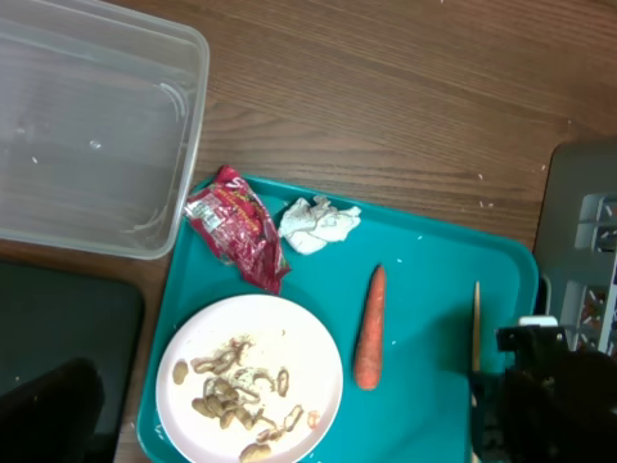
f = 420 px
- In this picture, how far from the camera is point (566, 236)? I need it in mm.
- 474 millimeters
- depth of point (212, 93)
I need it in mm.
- 428 millimeters
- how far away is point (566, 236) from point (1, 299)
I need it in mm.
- 587 millimeters
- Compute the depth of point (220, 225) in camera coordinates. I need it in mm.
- 408 millimeters
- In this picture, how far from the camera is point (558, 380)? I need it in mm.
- 291 millimeters
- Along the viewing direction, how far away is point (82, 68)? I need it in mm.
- 396 millimeters
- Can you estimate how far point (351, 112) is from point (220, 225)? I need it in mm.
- 190 millimeters
